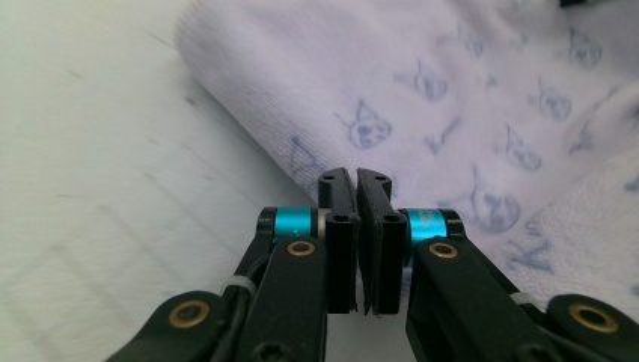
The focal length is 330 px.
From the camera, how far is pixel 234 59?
0.13 m

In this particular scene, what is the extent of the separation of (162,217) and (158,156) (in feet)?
0.10

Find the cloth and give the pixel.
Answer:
(317, 97)

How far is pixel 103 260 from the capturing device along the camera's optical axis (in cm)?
12.3

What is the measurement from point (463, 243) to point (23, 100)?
0.20 metres

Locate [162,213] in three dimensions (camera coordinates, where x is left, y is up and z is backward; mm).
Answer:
(65, -13, -134)

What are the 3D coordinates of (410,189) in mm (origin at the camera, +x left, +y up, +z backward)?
(-39, -3, -141)

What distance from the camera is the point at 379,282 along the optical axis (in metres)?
0.08

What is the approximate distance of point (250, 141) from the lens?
0.15m

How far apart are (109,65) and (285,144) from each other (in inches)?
4.49

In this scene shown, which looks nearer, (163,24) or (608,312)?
(608,312)

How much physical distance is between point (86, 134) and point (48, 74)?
46 millimetres

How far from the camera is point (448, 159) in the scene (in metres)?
0.16

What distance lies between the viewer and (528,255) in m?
0.13

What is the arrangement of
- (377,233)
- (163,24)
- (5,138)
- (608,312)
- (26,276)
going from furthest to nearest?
1. (163,24)
2. (5,138)
3. (26,276)
4. (377,233)
5. (608,312)

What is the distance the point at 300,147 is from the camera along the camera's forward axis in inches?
4.98

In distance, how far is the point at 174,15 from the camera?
193 mm

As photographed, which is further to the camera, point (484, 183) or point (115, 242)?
point (484, 183)
